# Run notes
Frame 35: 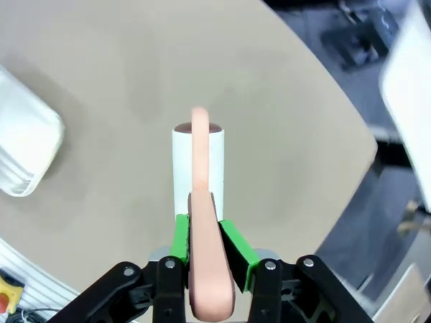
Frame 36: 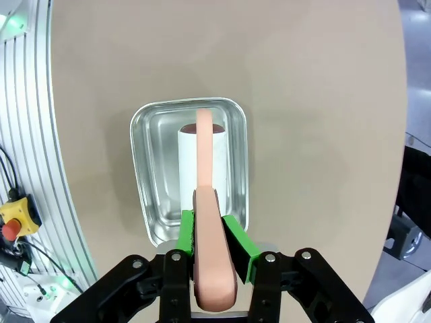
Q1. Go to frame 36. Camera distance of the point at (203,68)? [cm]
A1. 29.4 cm.

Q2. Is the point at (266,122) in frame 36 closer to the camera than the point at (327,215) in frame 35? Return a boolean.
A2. True

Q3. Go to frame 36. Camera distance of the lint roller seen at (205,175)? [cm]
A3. 17.3 cm.

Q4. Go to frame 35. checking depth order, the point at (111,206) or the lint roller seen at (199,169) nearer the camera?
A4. The lint roller seen at (199,169).

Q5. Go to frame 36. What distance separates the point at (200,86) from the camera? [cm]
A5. 30.0 cm.

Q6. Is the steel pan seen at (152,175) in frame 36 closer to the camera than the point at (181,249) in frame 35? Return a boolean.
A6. False

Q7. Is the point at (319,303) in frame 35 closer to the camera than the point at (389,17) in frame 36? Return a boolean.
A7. True

